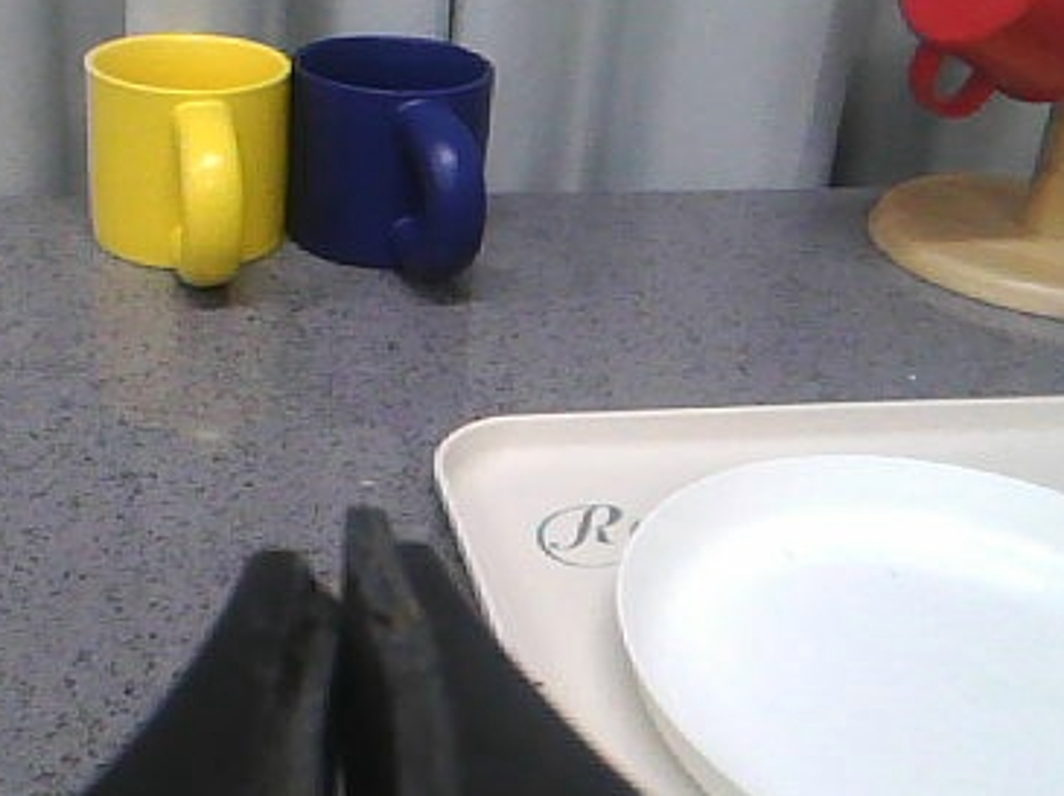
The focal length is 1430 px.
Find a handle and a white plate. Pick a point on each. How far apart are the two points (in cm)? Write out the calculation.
Handle: pixel (438, 237), depth: about 58.6 cm
White plate: pixel (963, 689), depth: about 38.9 cm
Offset across the image: about 18.4 cm
Depth offset = 58.6 - 38.9 = 19.7 cm
Distance = sqrt(offset across the image^2 + depth offset^2) = sqrt(18.4^2 + 19.7^2) = 27.0 cm
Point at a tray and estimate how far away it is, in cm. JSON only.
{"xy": [543, 491], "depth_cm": 47.1}
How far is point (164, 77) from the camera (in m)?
0.65
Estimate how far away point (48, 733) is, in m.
0.36
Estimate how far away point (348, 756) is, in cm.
11.5
